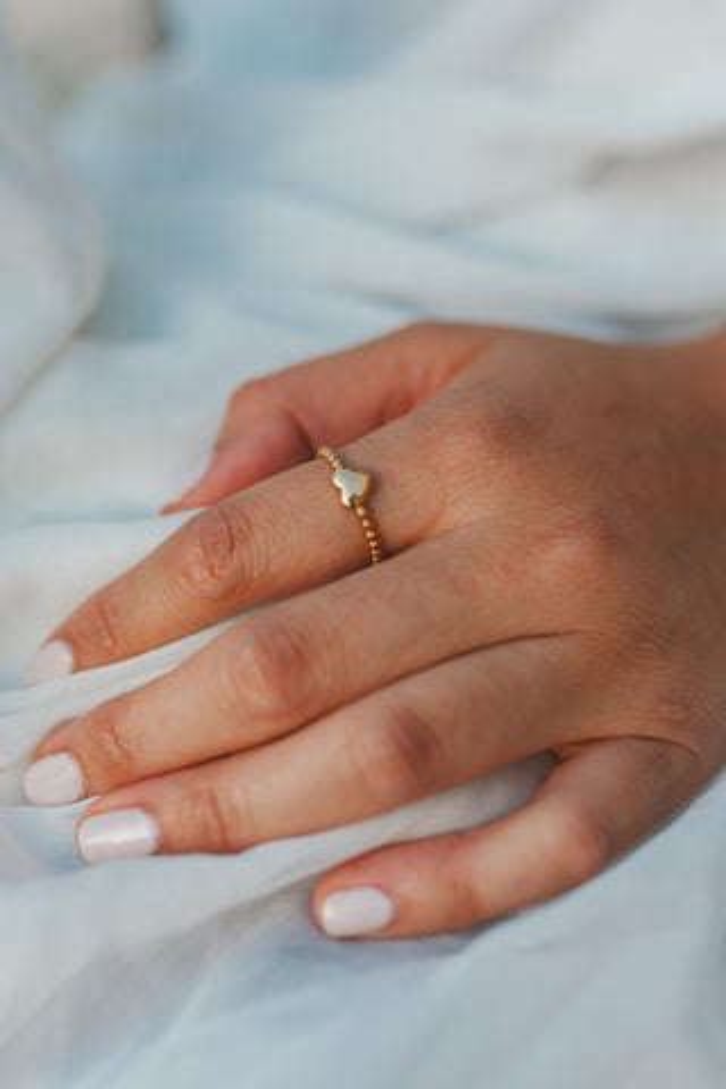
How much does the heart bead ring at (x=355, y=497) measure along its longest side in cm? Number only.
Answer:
1.8
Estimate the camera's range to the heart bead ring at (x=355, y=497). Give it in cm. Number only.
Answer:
25.2
